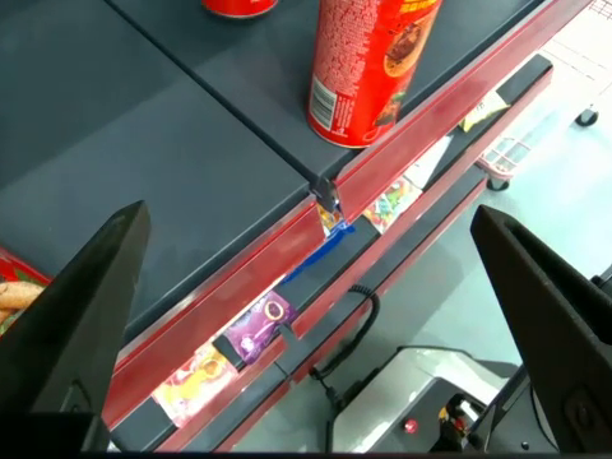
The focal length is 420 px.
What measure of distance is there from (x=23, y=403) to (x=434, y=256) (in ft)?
4.448

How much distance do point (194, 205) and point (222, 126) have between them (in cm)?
6.9

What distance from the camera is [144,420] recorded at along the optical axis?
0.580 metres

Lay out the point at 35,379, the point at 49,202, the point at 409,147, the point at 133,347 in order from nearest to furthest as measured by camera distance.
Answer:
the point at 35,379 → the point at 133,347 → the point at 49,202 → the point at 409,147

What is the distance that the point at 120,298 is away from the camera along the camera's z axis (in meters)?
0.098

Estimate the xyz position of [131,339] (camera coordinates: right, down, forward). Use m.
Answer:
(-0.099, 0.063, 0.232)

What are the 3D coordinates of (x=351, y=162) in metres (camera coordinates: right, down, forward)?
(0.031, -0.047, 0.298)

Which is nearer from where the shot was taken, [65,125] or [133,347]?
[133,347]

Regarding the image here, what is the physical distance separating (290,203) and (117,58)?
0.193 meters

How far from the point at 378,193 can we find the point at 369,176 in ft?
0.072

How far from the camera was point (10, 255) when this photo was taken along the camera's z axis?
223 millimetres

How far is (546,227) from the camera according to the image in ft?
4.623

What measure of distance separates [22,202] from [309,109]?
205mm

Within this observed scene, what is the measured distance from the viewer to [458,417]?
95.9 cm

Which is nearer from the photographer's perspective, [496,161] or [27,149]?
[27,149]

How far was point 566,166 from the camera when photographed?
60.49 inches

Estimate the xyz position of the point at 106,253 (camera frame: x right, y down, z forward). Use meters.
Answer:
(-0.047, 0.006, 0.097)

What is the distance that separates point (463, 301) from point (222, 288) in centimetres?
118.2

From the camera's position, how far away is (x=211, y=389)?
1.981 ft

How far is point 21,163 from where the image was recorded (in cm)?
28.1

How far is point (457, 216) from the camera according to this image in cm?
130.1

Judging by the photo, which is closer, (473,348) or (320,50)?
(320,50)

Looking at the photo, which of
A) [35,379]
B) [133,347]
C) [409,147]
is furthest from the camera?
[409,147]
